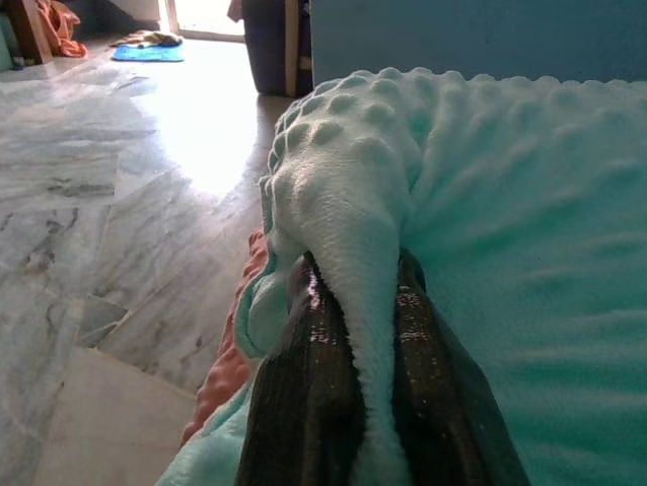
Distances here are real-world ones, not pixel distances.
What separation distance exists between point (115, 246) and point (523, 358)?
40.86 inches

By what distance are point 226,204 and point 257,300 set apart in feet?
3.521

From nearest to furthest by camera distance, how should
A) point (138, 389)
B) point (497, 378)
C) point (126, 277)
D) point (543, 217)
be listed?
point (497, 378) < point (543, 217) < point (138, 389) < point (126, 277)

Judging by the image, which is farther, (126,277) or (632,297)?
(126,277)

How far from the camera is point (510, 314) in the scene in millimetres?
101

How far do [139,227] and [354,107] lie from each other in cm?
103.3

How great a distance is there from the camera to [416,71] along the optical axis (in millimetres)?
158

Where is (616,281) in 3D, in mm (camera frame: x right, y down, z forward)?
(76, 10, 105)

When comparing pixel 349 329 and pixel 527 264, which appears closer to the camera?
pixel 349 329

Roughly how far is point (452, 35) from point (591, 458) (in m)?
0.379

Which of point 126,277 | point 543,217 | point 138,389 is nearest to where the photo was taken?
point 543,217

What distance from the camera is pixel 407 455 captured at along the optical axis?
0.198ft

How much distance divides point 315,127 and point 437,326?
0.067m

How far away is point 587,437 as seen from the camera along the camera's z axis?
83mm

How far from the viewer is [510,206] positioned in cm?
11.5

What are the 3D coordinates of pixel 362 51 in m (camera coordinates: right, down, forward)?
(0.037, -0.179, 0.384)

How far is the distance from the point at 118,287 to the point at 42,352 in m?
0.182

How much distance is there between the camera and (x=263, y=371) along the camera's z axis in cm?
6.5

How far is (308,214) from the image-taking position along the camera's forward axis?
8.6 cm

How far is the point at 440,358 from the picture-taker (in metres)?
0.062

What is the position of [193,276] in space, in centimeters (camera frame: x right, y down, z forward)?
(-28.7, 7.4, 91.6)

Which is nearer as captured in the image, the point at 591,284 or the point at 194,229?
the point at 591,284

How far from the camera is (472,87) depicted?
152 mm
